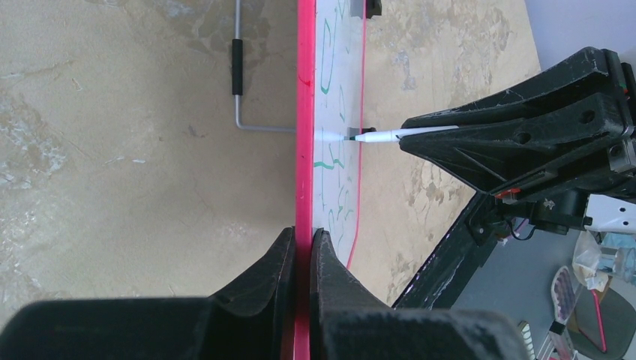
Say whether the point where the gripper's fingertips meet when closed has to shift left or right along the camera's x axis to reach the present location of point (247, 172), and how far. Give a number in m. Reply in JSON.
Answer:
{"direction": "left", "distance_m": 0.071}

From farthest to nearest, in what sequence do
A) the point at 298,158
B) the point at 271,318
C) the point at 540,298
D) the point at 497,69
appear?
1. the point at 540,298
2. the point at 497,69
3. the point at 298,158
4. the point at 271,318

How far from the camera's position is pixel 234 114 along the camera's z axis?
32.3cm

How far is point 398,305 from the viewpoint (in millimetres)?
490

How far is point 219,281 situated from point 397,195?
0.265m

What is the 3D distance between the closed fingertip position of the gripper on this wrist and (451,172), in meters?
0.149

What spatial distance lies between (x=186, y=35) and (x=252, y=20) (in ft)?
0.224

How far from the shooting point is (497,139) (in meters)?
0.207

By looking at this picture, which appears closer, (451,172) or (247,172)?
(451,172)

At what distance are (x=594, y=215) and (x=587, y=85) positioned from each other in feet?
1.214

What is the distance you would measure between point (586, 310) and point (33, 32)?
4.503 feet

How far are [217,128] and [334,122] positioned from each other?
0.178 meters

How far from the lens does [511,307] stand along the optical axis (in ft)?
2.243

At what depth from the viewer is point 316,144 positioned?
0.127 m

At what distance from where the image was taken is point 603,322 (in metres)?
1.064

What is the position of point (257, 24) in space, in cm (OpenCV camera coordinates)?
(-6.7, -16.1, 32.6)

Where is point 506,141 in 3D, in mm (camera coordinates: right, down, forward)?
(118, -27, 205)

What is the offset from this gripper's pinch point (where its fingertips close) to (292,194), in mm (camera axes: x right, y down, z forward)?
(-27, -11, 221)

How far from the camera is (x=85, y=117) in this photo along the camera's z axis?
25.7cm

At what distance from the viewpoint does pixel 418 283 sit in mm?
509

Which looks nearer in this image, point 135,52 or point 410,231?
point 135,52

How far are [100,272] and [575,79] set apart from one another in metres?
0.376

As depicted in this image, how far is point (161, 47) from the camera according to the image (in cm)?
28.1

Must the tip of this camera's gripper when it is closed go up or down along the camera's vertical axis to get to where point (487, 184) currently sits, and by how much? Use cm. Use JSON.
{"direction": "up", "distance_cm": 2.3}

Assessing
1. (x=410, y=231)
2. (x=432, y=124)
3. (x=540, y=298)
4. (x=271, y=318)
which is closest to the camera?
(x=271, y=318)

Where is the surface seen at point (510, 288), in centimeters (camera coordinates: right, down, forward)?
(39.4, 22.2, 67.1)

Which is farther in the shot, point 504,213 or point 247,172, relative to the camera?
point 504,213
